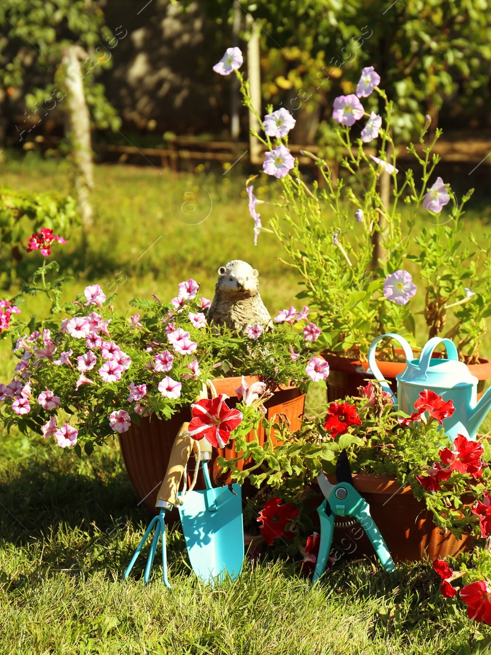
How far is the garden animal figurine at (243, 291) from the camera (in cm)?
229.7
